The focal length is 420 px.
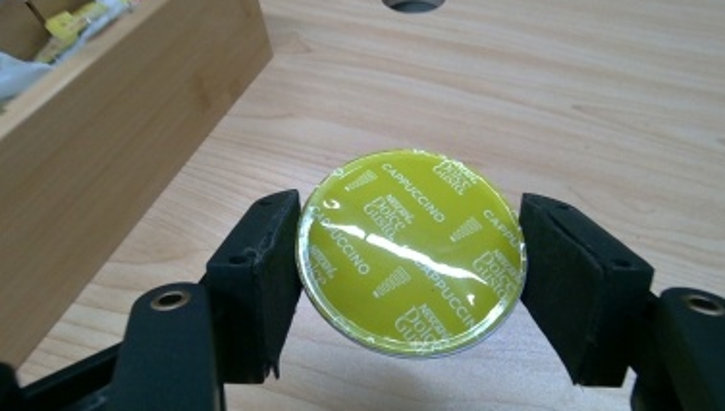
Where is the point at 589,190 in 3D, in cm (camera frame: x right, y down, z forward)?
(11.3, -0.8, 20.5)

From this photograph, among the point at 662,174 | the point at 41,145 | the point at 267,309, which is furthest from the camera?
the point at 662,174

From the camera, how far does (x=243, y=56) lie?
260 millimetres

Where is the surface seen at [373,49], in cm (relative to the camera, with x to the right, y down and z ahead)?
(0.7, -10.6, 28.6)

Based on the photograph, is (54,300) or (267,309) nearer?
(267,309)

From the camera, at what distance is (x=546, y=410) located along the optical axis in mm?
150

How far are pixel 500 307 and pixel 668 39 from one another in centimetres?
29.4

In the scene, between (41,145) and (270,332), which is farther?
(41,145)

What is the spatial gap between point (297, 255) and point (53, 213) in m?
0.140

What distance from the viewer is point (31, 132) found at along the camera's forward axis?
0.508ft

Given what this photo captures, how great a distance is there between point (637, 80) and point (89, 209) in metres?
0.305

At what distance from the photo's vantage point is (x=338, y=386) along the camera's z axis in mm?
161

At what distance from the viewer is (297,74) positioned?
0.276 m

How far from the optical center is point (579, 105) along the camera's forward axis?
241 mm

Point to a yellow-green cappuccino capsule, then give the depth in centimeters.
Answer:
(411, 255), 8.1 centimeters

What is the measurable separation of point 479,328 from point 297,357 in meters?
0.111

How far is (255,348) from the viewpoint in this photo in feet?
0.230

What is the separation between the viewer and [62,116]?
6.46 inches
